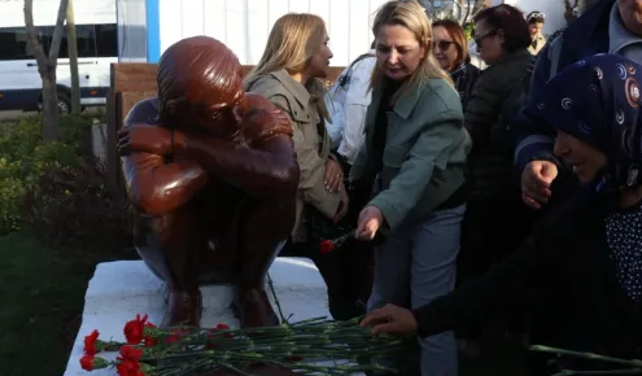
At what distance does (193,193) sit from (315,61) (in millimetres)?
1386

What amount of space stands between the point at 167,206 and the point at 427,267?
1.31 metres

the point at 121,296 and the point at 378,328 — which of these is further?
the point at 121,296

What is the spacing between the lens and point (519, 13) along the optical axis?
4195 millimetres

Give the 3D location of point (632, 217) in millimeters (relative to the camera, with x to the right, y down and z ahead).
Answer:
(744, 70, 1798)

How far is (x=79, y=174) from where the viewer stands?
7270mm

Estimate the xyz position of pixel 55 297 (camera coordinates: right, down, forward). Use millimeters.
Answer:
(-1880, 775, 5415)

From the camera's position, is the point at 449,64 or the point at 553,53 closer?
the point at 553,53

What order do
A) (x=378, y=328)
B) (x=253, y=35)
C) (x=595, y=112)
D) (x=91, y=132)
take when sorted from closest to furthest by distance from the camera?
(x=595, y=112) < (x=378, y=328) < (x=253, y=35) < (x=91, y=132)

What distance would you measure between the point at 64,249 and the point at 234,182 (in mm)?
4448

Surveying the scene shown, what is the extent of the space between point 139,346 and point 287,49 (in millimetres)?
1754

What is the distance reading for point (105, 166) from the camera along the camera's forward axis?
7913 mm

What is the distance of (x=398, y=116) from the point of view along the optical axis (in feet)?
10.2

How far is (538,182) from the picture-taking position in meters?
2.39

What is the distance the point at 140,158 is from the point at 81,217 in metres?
4.22

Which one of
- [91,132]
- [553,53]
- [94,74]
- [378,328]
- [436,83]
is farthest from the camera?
[94,74]

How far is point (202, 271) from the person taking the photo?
2.57 metres

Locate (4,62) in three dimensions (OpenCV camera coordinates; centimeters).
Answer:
(-751, -297, 1821)

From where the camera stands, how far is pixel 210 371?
6.71 ft

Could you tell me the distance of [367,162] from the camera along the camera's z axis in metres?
3.42

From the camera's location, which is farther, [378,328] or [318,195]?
[318,195]

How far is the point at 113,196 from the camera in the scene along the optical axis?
639 centimetres

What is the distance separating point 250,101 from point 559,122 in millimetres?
1137
